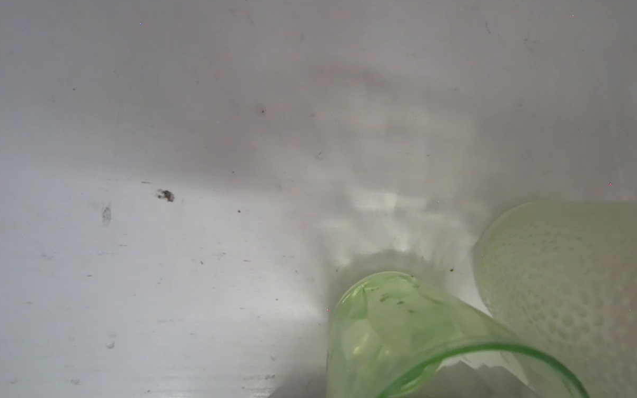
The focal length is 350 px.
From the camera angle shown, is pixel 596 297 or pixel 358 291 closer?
pixel 596 297

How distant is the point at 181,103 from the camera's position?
13.9 cm

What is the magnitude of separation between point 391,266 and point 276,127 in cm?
7.5

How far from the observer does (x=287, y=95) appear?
14.3cm

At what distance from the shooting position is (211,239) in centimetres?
14.7

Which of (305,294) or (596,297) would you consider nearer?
(596,297)

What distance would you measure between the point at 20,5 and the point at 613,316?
203mm

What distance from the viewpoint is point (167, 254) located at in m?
0.145

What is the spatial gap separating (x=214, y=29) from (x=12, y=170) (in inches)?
3.49

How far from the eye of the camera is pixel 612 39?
15.2 centimetres

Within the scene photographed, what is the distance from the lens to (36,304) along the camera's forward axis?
14.3cm

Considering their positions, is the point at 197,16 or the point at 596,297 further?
the point at 197,16

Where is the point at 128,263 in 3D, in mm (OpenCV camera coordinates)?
(-76, 25, 144)

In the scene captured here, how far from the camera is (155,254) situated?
0.475ft

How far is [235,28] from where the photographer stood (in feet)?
0.452

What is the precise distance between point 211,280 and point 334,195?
0.201 ft

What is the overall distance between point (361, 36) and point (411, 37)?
2.0cm

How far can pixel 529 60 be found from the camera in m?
0.150

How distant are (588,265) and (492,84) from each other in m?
0.080

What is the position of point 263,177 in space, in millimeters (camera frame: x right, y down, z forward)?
(-22, -8, 146)

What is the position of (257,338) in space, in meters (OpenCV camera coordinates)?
(-0.027, 0.058, 0.154)
